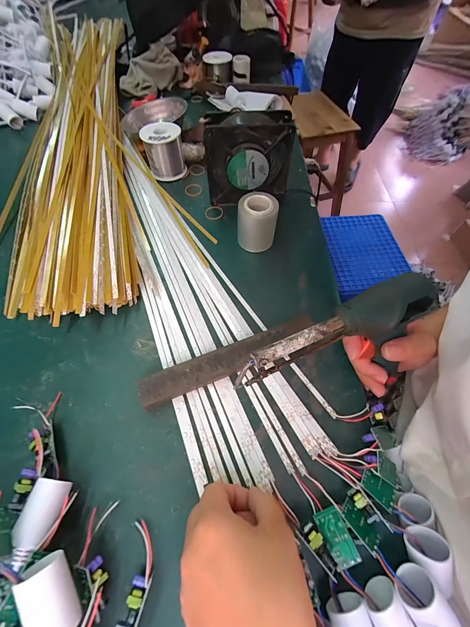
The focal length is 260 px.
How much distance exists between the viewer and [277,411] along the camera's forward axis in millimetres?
274

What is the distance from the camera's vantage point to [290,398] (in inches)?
10.96

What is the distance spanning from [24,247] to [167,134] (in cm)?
27.4

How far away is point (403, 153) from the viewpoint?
1912 mm

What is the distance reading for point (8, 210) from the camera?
0.393 m

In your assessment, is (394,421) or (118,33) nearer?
(394,421)

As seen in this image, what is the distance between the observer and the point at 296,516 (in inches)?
8.84

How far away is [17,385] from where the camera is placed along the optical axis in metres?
0.289

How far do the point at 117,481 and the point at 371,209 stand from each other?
1971mm

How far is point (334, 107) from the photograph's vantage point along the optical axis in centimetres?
119.4

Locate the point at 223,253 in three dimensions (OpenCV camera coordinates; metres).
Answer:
(-0.016, -0.089, 0.385)

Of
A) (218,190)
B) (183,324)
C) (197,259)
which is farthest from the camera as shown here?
(218,190)

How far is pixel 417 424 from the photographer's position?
269 millimetres

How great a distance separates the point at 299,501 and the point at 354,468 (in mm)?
57

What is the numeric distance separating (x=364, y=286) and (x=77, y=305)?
91.1cm

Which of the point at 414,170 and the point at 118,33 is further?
the point at 414,170

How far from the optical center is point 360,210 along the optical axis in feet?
5.702

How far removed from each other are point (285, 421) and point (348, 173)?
5.647 feet

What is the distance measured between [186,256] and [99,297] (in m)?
0.129

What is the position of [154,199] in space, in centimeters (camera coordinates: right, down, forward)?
(-13.5, -19.0, 43.6)

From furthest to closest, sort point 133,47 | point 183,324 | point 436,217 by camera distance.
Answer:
1. point 436,217
2. point 133,47
3. point 183,324

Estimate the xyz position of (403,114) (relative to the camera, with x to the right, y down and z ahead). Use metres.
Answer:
(1.249, -1.479, 1.943)

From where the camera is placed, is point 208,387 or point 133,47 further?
point 133,47
